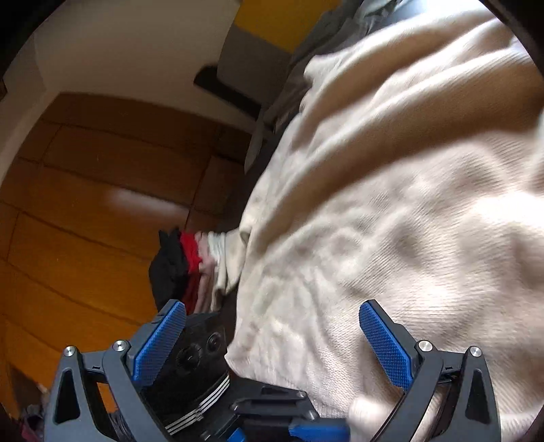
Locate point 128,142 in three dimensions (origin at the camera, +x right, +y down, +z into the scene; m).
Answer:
(-0.961, -0.626, 1.061)

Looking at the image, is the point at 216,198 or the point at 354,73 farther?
the point at 216,198

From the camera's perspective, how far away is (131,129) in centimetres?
107.6

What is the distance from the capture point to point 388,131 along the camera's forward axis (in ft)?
0.390

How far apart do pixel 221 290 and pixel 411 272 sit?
470 mm

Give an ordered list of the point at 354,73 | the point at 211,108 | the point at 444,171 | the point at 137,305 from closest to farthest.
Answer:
the point at 444,171, the point at 354,73, the point at 137,305, the point at 211,108

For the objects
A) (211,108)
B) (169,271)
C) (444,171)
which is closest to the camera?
(444,171)

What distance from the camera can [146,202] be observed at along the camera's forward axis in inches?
42.41

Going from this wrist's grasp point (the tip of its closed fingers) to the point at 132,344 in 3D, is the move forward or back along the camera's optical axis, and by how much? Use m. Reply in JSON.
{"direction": "back", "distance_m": 0.066}

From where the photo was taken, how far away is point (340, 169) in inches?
6.52

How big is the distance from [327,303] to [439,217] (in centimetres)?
9.7

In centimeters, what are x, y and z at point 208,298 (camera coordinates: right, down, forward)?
(-17.1, 17.1, 53.8)

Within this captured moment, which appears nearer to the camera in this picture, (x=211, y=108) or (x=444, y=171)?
(x=444, y=171)

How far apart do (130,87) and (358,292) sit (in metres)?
1.772

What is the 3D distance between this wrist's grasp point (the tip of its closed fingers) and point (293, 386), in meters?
0.089

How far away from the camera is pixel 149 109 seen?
1.145 meters

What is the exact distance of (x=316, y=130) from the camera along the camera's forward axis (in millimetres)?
238

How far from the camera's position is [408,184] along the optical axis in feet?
0.338

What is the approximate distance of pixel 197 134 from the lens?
1271mm

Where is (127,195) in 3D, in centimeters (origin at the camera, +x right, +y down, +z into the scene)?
(-86.5, -24.3, 103.2)

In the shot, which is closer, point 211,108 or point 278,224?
point 278,224

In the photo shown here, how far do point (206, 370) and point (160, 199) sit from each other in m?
1.203

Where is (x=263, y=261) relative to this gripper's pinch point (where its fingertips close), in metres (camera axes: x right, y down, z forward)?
(-0.011, -0.001, 0.152)

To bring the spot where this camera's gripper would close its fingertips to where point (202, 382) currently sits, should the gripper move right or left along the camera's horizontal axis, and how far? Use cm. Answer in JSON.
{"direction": "left", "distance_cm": 5.3}

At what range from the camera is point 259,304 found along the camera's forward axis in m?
0.250

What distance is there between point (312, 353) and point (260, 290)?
0.427 feet

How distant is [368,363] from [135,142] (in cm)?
154.9
